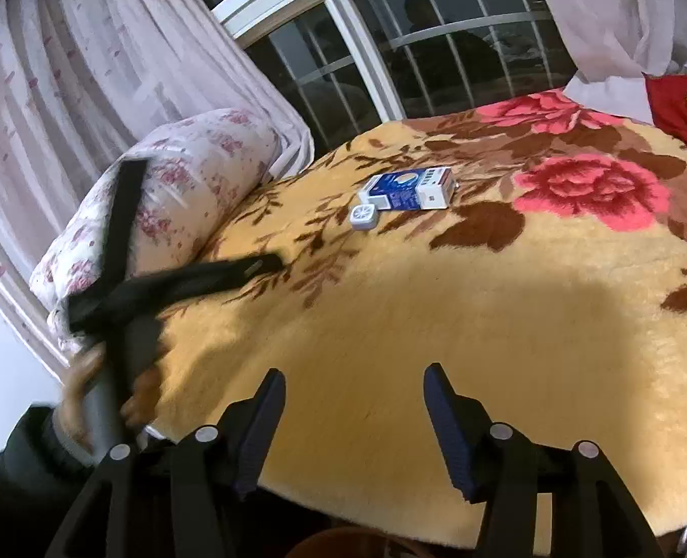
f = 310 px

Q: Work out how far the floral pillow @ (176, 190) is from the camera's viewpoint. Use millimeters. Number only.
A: 502
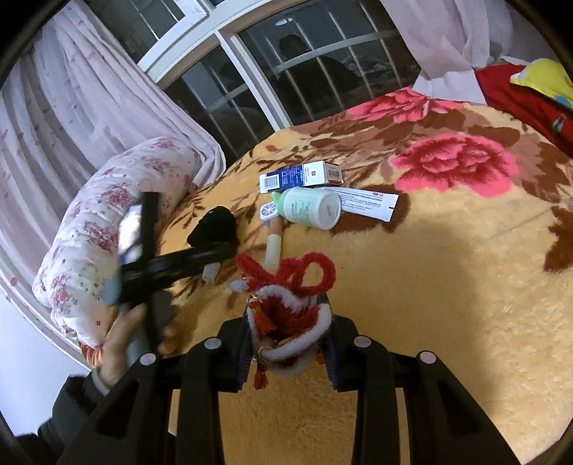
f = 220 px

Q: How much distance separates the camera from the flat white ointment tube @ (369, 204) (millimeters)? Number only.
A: 245
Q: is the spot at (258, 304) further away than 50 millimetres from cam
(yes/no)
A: yes
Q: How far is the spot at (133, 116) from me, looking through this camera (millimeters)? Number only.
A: 508
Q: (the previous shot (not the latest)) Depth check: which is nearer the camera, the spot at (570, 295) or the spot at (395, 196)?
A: spot at (570, 295)
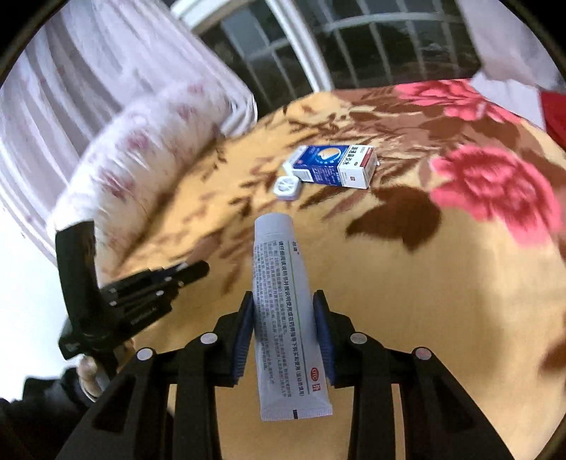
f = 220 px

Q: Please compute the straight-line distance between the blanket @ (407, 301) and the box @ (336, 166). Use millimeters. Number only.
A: 167
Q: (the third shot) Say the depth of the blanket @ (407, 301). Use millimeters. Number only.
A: 156
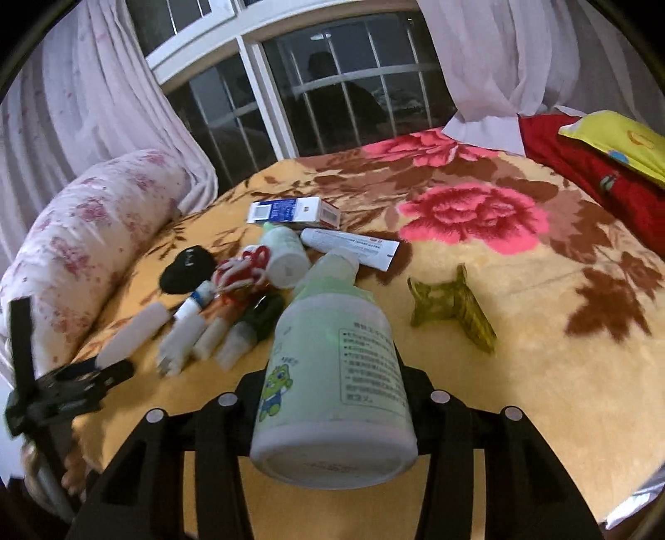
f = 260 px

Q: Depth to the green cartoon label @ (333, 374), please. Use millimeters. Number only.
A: 64
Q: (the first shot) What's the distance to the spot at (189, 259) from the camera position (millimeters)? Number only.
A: 569
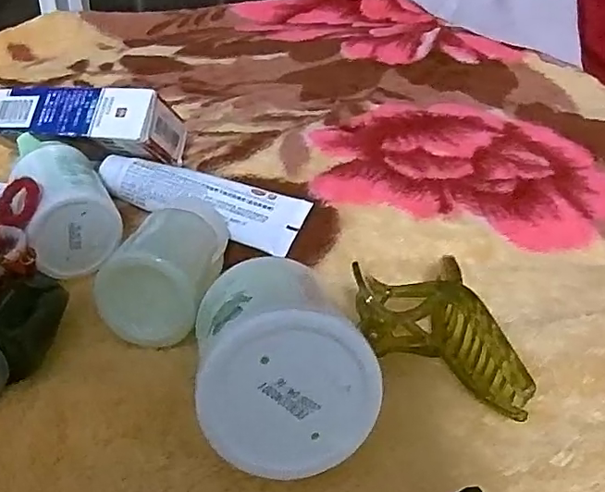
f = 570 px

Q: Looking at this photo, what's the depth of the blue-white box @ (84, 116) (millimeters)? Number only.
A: 287
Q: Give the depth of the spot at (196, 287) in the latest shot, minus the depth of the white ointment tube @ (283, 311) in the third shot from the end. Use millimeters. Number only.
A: 96
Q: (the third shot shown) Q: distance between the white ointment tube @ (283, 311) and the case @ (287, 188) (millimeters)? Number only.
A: 205
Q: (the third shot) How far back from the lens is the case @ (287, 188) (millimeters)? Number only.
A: 284
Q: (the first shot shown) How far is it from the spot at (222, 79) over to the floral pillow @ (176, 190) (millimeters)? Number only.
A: 372
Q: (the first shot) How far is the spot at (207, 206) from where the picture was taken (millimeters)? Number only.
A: 567
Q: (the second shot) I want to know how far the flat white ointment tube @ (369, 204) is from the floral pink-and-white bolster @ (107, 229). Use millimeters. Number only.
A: 500
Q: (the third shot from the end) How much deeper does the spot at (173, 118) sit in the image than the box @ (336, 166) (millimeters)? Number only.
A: 200
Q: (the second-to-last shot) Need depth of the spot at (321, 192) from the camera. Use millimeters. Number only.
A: 441
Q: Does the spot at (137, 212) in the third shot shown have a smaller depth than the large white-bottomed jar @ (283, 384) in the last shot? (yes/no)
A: no
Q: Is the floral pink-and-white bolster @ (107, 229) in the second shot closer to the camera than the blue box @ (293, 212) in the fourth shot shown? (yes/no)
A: no
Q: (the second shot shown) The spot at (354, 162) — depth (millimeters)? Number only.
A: 332
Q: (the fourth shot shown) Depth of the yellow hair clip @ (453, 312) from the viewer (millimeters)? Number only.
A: 166
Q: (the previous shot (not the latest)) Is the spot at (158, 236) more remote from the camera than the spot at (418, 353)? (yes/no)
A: yes
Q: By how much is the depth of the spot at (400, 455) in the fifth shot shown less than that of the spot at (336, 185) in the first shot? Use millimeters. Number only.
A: 402
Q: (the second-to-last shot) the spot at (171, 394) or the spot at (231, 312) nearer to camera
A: spot at (171, 394)
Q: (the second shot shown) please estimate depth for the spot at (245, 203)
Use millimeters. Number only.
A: 401
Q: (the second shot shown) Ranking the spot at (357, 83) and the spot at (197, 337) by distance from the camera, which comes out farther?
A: spot at (357, 83)
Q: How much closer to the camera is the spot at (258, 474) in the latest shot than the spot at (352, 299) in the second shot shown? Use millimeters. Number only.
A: 43
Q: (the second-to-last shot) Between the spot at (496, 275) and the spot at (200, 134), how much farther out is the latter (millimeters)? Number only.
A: 434
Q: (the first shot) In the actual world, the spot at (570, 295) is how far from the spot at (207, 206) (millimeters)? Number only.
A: 602
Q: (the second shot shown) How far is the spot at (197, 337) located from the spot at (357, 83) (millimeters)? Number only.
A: 762
